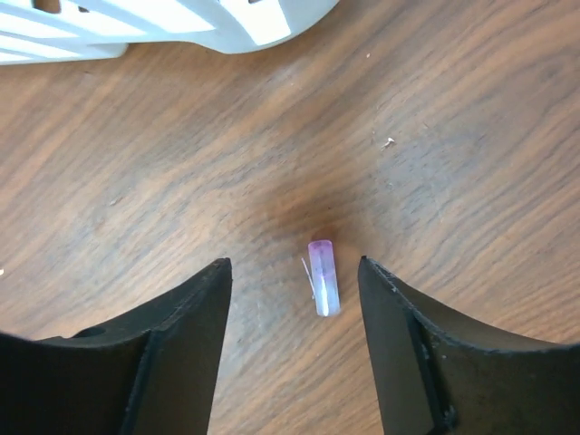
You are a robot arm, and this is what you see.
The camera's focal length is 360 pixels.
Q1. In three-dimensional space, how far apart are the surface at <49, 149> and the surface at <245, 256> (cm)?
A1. 11.8 centimetres

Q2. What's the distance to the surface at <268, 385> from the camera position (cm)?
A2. 21.2 centimetres

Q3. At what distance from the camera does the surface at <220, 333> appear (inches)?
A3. 5.1 inches

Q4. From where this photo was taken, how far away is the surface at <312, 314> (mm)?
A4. 200 millimetres

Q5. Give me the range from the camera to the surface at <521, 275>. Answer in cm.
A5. 18.9 centimetres

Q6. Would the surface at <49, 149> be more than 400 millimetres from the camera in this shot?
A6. no

